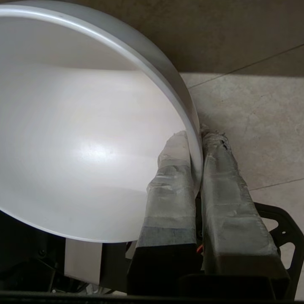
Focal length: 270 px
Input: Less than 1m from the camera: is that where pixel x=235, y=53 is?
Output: yep
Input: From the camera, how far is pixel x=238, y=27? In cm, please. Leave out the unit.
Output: 59.3
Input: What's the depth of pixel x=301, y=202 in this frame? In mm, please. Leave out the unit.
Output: 721
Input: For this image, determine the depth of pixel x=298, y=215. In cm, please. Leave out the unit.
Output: 73.5
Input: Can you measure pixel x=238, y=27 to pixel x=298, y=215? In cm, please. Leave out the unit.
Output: 53.0
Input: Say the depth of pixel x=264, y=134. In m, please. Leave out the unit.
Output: 0.670
